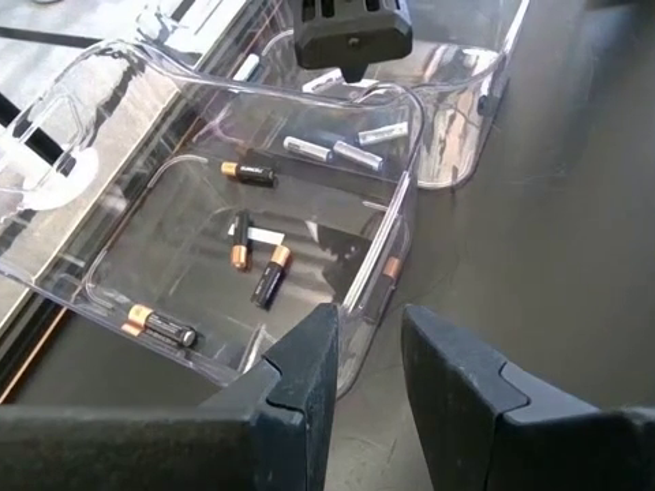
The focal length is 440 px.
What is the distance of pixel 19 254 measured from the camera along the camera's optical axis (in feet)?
0.950

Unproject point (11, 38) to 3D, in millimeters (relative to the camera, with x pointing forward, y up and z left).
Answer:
(2275, 1068, 1632)

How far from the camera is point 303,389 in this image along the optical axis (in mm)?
63

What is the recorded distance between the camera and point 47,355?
1.068 ft

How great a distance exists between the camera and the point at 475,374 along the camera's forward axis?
0.068 metres

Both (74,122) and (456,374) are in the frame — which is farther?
(74,122)

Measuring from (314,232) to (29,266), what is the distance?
0.643ft

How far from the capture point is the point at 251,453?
34 millimetres

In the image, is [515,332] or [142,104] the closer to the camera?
[515,332]

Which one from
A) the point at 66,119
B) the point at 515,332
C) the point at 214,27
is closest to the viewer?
the point at 515,332

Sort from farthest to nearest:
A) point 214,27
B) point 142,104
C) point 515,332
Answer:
point 214,27 → point 142,104 → point 515,332

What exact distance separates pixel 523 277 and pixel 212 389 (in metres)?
0.210

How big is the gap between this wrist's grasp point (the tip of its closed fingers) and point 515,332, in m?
0.182

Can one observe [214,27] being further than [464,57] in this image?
Yes

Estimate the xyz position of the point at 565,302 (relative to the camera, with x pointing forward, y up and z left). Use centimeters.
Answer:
(26.0, -3.4, -14.2)

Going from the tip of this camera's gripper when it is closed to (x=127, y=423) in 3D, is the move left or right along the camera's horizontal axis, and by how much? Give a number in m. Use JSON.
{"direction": "left", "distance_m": 0.027}

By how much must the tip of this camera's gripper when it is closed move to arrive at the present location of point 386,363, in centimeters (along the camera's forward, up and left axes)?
(15.8, -5.2, -2.5)

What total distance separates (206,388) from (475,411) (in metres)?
0.253

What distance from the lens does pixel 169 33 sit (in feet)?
1.180

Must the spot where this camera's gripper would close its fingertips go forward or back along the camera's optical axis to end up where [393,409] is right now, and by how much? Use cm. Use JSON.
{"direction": "forward", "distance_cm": 14.4}

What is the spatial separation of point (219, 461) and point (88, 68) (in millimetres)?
346

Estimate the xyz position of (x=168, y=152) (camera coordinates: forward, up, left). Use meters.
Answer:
(0.388, 0.082, 0.139)

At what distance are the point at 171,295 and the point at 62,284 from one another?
89 millimetres

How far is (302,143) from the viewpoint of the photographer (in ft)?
1.156

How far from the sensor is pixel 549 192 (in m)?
0.296

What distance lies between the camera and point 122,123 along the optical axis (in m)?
0.352

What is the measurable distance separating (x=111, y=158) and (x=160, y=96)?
2.71 inches
